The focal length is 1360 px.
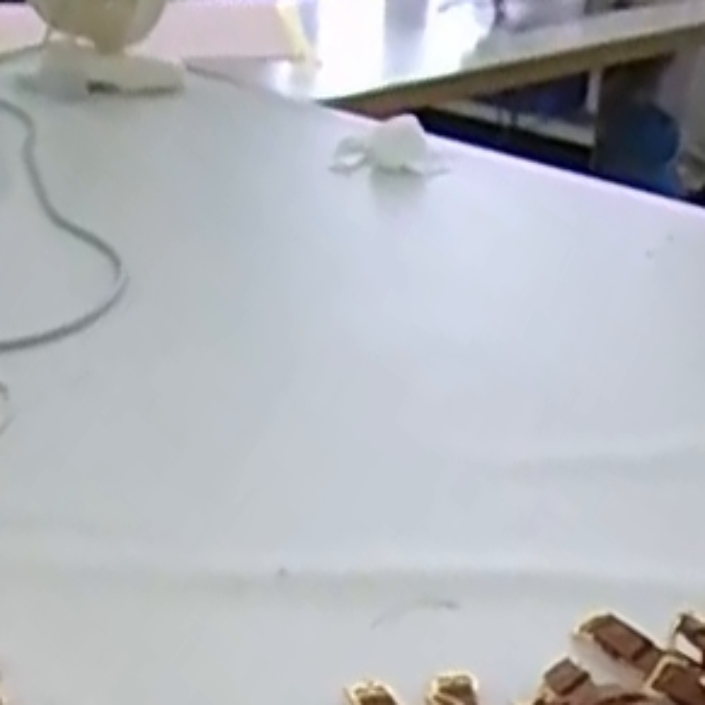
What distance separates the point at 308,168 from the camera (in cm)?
134.0

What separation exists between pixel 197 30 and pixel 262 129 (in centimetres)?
22.1

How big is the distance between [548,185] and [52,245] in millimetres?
479

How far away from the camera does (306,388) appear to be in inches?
44.55

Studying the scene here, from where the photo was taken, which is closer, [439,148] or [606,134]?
[439,148]

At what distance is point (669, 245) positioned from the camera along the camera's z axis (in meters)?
1.20

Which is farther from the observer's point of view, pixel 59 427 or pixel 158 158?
pixel 158 158

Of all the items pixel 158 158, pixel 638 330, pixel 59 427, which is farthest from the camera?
pixel 158 158

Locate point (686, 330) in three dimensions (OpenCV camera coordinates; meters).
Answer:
(0.289, -0.018, 1.198)

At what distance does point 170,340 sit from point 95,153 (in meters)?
0.44

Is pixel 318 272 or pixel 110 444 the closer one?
pixel 110 444

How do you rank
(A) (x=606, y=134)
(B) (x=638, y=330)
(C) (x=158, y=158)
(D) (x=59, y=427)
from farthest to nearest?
(A) (x=606, y=134), (C) (x=158, y=158), (B) (x=638, y=330), (D) (x=59, y=427)

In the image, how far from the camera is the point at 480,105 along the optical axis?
2.01 m

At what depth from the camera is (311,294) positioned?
119.1 cm

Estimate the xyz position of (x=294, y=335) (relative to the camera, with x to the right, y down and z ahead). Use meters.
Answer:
(-0.049, -0.014, 1.150)

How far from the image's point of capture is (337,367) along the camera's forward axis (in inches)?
45.59

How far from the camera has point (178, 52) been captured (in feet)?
5.11

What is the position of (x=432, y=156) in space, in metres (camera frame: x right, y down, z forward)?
(0.075, -0.185, 1.312)

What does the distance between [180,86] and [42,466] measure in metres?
0.75

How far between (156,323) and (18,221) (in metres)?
0.30

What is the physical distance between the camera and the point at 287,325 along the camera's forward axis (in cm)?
115.3

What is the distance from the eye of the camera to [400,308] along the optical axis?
1223 millimetres

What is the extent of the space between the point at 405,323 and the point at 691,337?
247 millimetres
